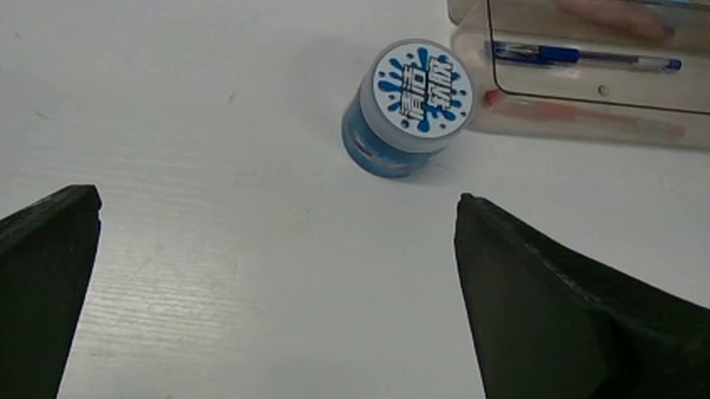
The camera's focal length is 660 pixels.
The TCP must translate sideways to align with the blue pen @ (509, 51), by 15.1 centimetres right.
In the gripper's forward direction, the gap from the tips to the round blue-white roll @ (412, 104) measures 16.2 centimetres.
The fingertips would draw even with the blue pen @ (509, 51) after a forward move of 25.6 centimetres.
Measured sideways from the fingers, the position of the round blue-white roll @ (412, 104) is 6.7 centimetres right.
